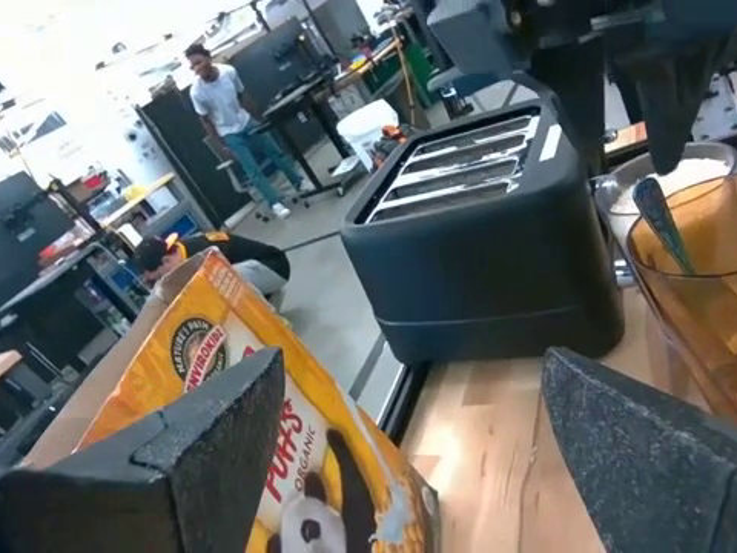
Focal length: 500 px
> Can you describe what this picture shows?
A tilted view from a gripper shows a box of panda puffs, a black toaster and some containers on a wooden surface, with two people in a cluttered workspace behind.
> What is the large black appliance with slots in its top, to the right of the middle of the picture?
A toaster
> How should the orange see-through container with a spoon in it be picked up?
Gently, keeping it upright
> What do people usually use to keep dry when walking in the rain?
An umbrella or raincoat
> the cereal box at (321, 480) vs the surface at (208, 366), which is further away
The cereal box at (321, 480).
> I want to know how far the surface at (292, 338) is from the camera.
0.323m.
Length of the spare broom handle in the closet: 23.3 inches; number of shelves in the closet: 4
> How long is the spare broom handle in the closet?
The spare broom handle is 23.3 inches long.
> Need depth of the surface at (138, 62) from the camera.
5.062m.
